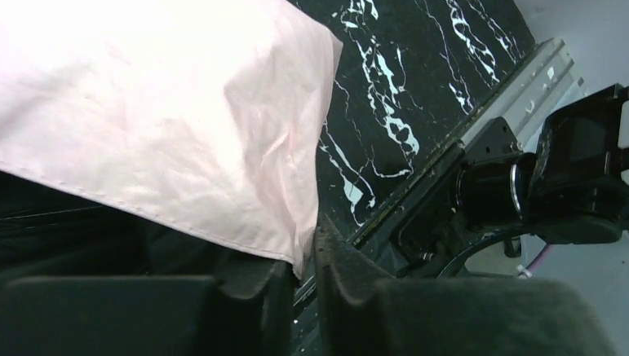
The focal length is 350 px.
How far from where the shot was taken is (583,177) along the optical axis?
0.201 m

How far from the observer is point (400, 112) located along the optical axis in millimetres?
312

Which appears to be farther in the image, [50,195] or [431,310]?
[50,195]

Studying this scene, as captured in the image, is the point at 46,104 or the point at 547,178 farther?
the point at 547,178

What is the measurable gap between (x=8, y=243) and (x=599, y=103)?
0.338 m

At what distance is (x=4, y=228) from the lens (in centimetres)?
17.1

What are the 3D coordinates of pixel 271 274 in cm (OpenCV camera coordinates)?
(-1.0, 2.3, 8.3)

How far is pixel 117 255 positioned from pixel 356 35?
24.5 centimetres

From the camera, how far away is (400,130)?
309 millimetres

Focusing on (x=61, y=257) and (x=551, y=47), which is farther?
(x=551, y=47)

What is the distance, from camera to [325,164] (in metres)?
0.267

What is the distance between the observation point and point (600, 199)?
0.207 metres

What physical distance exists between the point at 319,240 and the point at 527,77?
42.6 centimetres

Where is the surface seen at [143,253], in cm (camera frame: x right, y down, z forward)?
(-9.7, 4.3, 19.7)

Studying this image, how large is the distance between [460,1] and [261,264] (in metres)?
0.398

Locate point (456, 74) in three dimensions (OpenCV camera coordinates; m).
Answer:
(0.144, -0.105, 0.358)

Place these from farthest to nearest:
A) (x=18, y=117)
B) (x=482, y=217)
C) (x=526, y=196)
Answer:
1. (x=482, y=217)
2. (x=526, y=196)
3. (x=18, y=117)

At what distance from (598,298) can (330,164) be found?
15.64 inches

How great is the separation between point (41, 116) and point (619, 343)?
604 millimetres

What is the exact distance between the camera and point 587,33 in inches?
17.14

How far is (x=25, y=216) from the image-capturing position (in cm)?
17.4

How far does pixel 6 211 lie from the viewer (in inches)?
6.74

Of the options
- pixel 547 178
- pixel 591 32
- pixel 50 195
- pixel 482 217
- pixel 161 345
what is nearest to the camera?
pixel 161 345
